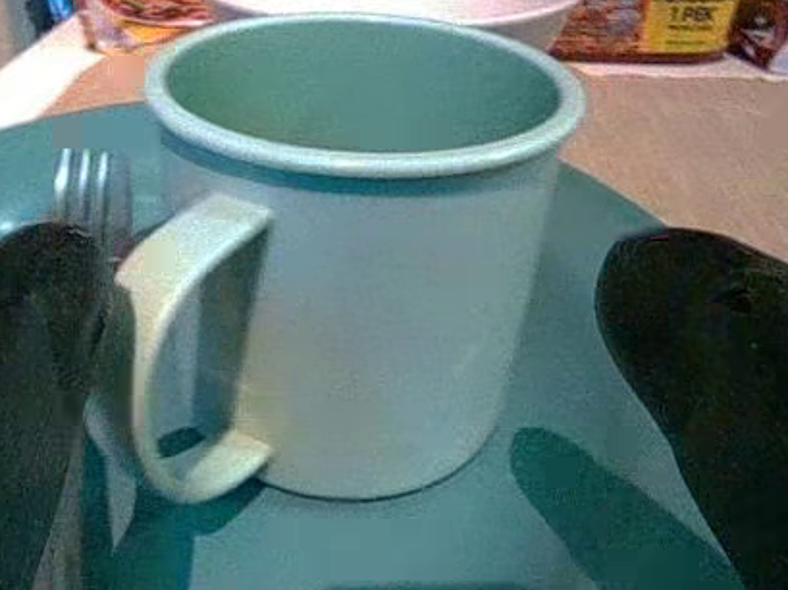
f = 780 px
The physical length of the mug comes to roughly 0.105 metres.
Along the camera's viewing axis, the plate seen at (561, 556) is 0.133 metres out.
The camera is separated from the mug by 0.116 metres.
